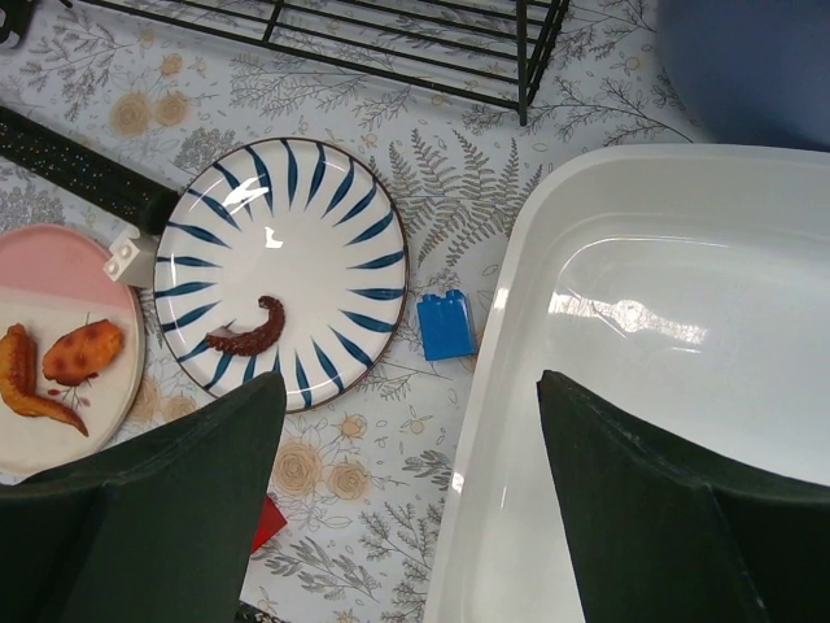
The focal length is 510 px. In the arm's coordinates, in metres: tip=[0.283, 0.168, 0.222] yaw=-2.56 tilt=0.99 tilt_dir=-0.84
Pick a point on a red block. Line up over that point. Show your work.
Red block: pixel (272, 522)
Spot straight below the gripper: (467, 376)
Offset right in the image ≈ -0.149 m
Offset up in the image ≈ -0.105 m
Image right, in the arm's axes = (cos(yaw), sin(yaw)) = (cos(-2.56), sin(-2.56)) = (-0.836, -0.549)
Image up, in the arm's axes = (-sin(yaw), cos(yaw)) = (0.549, -0.836)
Move = offset right × image right + offset up × image up = -0.149 × (-0.836, -0.549) + (-0.105) × (0.549, -0.836) = (0.067, 0.170) m
Goal = tip + move = (0.283, 0.168) + (0.067, 0.170) = (0.350, 0.338) m
Distance to move = √(0.067² + 0.170²) = 0.183 m
Lined up before moving (within 0.02 m)? 0.183 ≥ 0.02, so no
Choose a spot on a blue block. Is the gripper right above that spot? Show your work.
Blue block: pixel (448, 330)
Spot straight below the gripper: (467, 376)
Offset right in the image ≈ -0.018 m
Offset up in the image ≈ 0.029 m
Image right, in the arm's axes = (cos(yaw), sin(yaw)) = (cos(-2.56), sin(-2.56)) = (-0.836, -0.549)
Image up, in the arm's axes = (-sin(yaw), cos(yaw)) = (0.549, -0.836)
Move = offset right × image right + offset up × image up = -0.018 × (-0.836, -0.549) + 0.029 × (0.549, -0.836) = (0.031, -0.014) m
Goal = tip + move = (0.283, 0.168) + (0.031, -0.014) = (0.314, 0.154) m
Distance to move = √(0.031² + (-0.014)²) = 0.034 m
Lined up (within 0.02 m)? 0.034 ≥ 0.02, so no
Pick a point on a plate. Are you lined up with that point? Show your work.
Plate: pixel (289, 221)
Spot straight below the gripper: (467, 376)
Offset right in the image ≈ -0.142 m
Offset up in the image ≈ 0.114 m
Image right, in the arm's axes = (cos(yaw), sin(yaw)) = (cos(-2.56), sin(-2.56)) = (-0.836, -0.549)
Image up, in the arm's axes = (-sin(yaw), cos(yaw)) = (0.549, -0.836)
Move = offset right × image right + offset up × image up = -0.142 × (-0.836, -0.549) + 0.114 × (0.549, -0.836) = (0.181, -0.017) m
Goal = tip + move = (0.283, 0.168) + (0.181, -0.017) = (0.464, 0.151) m
Distance to move = √(0.181² + (-0.017)²) = 0.182 m
Lined up (within 0.02 m)? 0.182 ≥ 0.02, so no
